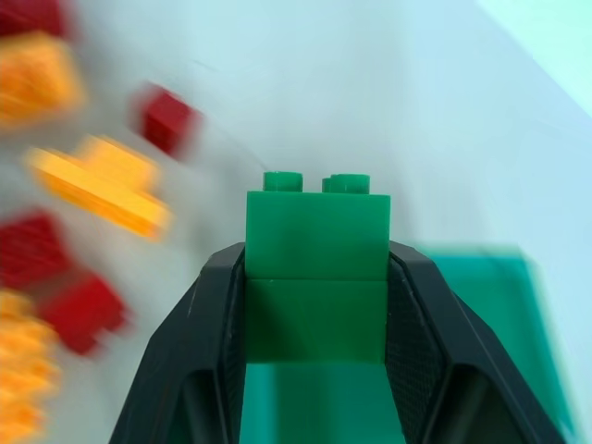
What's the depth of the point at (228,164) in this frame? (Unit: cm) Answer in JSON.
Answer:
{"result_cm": 21.6}
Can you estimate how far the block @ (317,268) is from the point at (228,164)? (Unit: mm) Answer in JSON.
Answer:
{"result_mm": 150}
